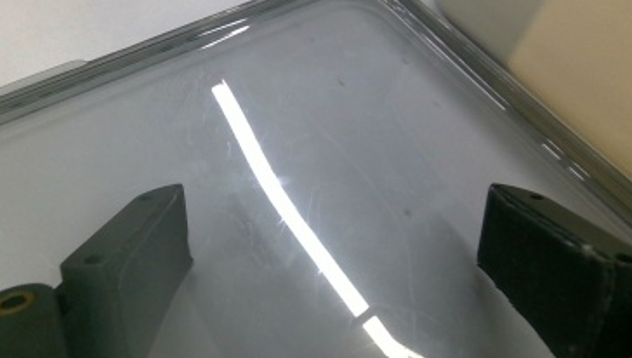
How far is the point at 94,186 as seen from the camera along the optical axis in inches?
4.41

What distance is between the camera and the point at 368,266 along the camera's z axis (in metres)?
0.105

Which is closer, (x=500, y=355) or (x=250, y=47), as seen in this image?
(x=500, y=355)

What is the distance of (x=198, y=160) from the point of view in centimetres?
11.9

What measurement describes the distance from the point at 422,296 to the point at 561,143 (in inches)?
2.83

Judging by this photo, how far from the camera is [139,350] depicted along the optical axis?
6.0 centimetres

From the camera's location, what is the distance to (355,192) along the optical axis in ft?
0.382

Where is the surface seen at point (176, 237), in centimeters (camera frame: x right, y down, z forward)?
(-3.0, 1.2, 7.9)

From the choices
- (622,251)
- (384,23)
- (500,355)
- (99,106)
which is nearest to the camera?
(622,251)

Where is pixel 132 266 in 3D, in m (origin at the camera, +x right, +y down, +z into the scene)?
(-0.030, 0.014, 0.060)

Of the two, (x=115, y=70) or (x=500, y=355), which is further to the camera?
(x=115, y=70)

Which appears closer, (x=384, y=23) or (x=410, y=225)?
(x=410, y=225)

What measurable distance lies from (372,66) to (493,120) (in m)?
0.047

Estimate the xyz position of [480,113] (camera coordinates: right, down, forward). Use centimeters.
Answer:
(5.7, -2.3, 13.3)

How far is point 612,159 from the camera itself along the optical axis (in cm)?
12.2

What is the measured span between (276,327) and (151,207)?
45 millimetres

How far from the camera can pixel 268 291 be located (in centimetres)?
10.0

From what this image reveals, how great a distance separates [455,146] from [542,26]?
45 mm

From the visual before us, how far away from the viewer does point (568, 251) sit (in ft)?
0.214

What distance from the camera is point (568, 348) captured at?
6.6 centimetres

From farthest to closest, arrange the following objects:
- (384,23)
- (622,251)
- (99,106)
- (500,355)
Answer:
(384,23) > (99,106) > (500,355) > (622,251)

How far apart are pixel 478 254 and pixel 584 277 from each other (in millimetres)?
42
